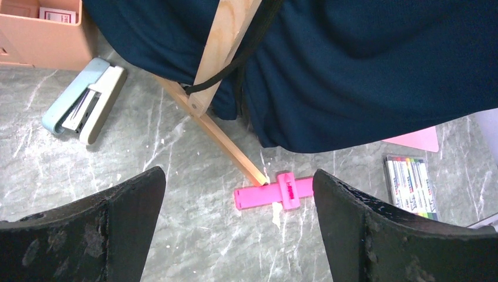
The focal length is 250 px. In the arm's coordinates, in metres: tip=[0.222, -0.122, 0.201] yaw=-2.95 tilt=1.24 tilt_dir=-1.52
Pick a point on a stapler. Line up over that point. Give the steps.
Stapler: at (85, 103)
Where the gripper would land: (186, 201)
Error right in the image ≈ -0.128 m
Error up in the image ≈ 0.102 m
Image right, in the arm's axes = (cos(yaw), sin(yaw)) = (cos(-2.95), sin(-2.95)) = (-0.982, -0.190)
Image up, in the arm's axes = (-sin(yaw), cos(yaw)) = (0.190, -0.982)
Move = error right * image right + error up * image up = -0.128 * (-0.982, -0.190) + 0.102 * (0.190, -0.982) = (0.145, -0.076) m
Target = tip + move = (0.222, -0.122) + (0.145, -0.076) = (0.367, -0.198) m
Length of the move = sqrt(0.145^2 + (-0.076)^2) = 0.164 m
Lined up before moving (within 0.02 m)? 0.164 >= 0.02, so no
